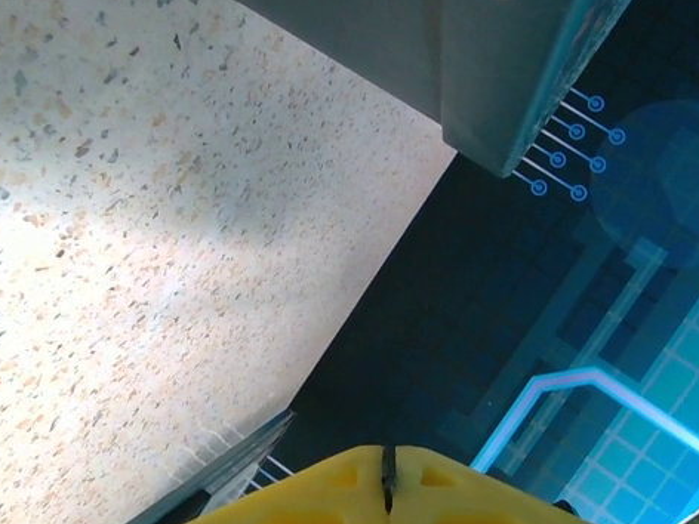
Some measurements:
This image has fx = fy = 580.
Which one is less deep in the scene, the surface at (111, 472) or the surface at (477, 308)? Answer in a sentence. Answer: When the surface at (111, 472) and the surface at (477, 308) are compared by distance to the camera, the closer is the surface at (111, 472).
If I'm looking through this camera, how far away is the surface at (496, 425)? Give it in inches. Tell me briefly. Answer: The depth of the surface at (496, 425) is 24.8 inches.
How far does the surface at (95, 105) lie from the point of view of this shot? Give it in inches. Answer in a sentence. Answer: Relative to the camera, the surface at (95, 105) sits at a depth of 4.6 inches.
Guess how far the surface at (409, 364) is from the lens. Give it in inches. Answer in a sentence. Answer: The distance between the lens and the surface at (409, 364) is 25.6 inches.
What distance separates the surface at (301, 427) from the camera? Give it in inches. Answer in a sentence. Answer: From the lens, the surface at (301, 427) is about 26.4 inches away.
